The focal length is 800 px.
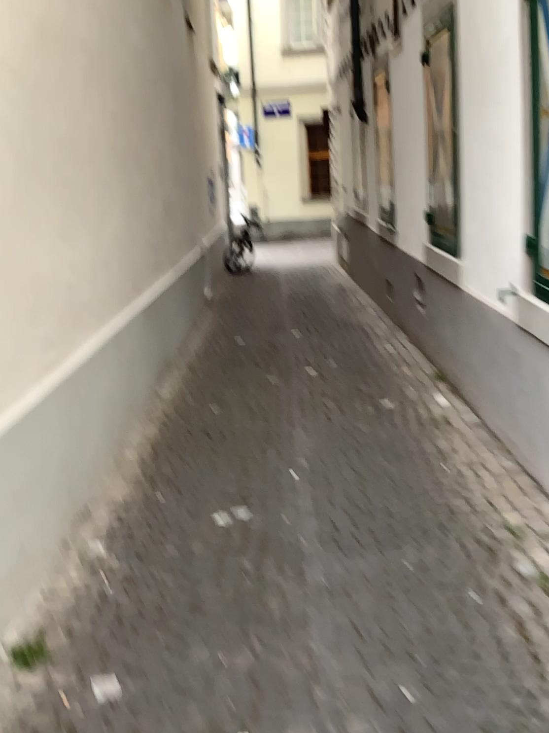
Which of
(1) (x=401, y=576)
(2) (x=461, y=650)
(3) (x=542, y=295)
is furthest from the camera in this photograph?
(3) (x=542, y=295)

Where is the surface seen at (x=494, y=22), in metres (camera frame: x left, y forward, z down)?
(-1.07, 3.87, -1.68)

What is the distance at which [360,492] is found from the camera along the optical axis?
389 cm

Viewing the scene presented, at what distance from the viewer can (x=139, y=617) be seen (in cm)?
282

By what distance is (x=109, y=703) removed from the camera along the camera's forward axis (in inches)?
92.7

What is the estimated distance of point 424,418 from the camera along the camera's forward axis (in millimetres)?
4919

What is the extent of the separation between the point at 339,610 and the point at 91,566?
103 cm

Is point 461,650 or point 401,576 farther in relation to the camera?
point 401,576

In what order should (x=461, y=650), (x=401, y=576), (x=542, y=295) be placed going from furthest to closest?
(x=542, y=295)
(x=401, y=576)
(x=461, y=650)

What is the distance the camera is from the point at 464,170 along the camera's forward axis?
4.54 m

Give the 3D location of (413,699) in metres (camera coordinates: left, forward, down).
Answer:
(-0.40, 2.32, 0.96)

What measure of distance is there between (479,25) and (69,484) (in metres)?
3.08

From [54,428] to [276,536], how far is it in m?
1.05

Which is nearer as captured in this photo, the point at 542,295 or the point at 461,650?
the point at 461,650

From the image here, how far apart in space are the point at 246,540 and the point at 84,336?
4.24 feet

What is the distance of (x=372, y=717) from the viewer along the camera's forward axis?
2260mm

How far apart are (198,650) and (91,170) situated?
261 centimetres

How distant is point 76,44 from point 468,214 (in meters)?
2.29

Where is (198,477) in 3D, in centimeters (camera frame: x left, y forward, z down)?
(40, 419, 58)

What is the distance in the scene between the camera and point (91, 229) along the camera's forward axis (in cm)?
415

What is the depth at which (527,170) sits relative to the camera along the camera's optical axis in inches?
136

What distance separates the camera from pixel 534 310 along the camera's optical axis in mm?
3511
